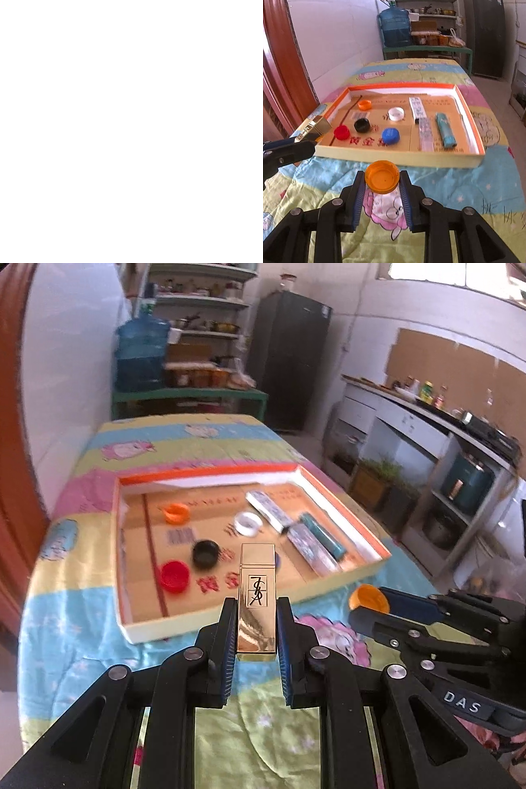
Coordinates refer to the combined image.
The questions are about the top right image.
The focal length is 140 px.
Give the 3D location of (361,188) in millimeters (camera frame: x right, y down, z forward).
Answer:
(-24, 41, 95)

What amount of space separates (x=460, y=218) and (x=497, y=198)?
141mm

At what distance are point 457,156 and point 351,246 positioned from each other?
0.580 feet

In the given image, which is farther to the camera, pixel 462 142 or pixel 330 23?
pixel 330 23

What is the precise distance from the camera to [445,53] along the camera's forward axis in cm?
180.6

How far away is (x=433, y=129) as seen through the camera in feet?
0.83

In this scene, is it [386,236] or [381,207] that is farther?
[381,207]

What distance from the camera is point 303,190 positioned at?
0.18 meters

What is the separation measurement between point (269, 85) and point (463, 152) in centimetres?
49.7

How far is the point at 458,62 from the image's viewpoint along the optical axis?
1.96 m

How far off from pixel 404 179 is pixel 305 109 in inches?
15.21

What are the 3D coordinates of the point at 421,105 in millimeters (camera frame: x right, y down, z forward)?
(58, -56, 291)

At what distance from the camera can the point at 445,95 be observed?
0.34 metres

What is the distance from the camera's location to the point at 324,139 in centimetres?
26.2

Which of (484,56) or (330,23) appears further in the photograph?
(484,56)

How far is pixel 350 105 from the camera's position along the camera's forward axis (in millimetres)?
348

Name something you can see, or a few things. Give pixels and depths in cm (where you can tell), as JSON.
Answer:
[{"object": "water jug", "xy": [395, 27]}, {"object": "teal tube", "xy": [445, 131], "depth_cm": 23.3}, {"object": "orange cap", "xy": [382, 180], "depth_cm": 11.5}, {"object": "soft cartoon-print quilt", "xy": [453, 184], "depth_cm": 17.3}]

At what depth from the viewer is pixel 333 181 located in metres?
0.19
